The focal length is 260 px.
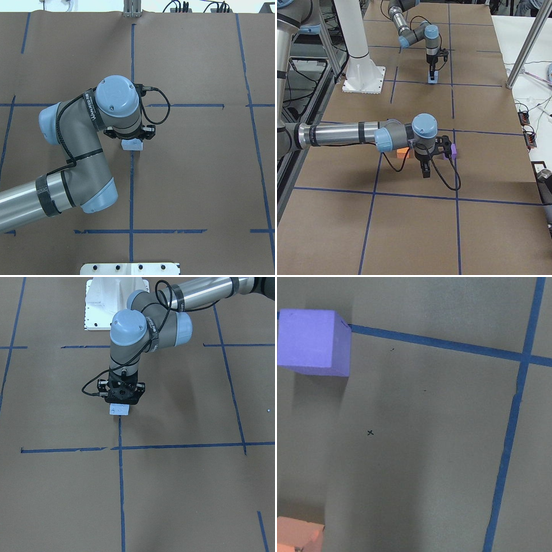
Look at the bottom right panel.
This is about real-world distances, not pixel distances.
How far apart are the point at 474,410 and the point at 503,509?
12.1 centimetres

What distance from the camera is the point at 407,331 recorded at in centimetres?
32.3

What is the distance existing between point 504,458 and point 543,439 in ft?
0.165

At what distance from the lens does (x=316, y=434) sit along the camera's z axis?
32.8 centimetres

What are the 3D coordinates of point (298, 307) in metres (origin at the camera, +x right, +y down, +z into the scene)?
(-0.146, -0.135, 0.331)

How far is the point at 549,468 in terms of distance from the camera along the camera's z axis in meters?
0.312

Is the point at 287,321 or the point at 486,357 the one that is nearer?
the point at 287,321

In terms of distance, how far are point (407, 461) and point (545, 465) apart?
0.532 ft

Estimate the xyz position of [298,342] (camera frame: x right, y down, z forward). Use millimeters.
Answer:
(-119, -73, 270)

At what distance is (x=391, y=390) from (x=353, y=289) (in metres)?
0.134

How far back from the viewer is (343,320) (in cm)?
29.7

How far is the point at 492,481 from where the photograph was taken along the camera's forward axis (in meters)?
0.316

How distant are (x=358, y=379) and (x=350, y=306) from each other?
93 millimetres

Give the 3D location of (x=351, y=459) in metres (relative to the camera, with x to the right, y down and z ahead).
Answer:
(-0.078, 0.056, 0.325)

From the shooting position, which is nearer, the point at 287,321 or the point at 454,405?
the point at 287,321

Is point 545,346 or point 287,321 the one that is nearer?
point 287,321

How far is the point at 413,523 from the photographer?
12.61 inches

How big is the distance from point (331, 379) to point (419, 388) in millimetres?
111

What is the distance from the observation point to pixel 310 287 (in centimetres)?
33.1

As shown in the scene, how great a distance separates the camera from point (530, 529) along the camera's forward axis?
0.313m

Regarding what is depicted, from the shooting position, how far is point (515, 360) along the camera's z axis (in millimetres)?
316
